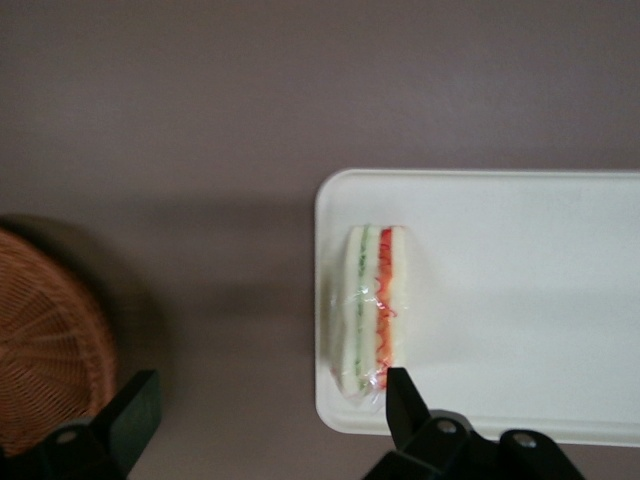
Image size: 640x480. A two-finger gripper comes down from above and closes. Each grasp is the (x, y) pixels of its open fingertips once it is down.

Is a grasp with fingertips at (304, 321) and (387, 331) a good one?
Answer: No

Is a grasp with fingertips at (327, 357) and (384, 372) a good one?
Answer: Yes

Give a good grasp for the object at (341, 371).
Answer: [[328, 317], [418, 346]]

